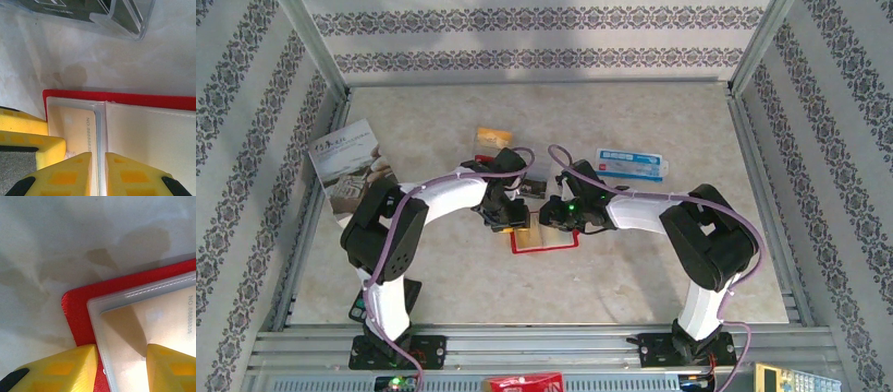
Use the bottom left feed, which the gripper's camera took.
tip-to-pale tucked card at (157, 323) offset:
right: 1.9 centimetres, then up: 1.7 centimetres, then forward: 0.4 centimetres
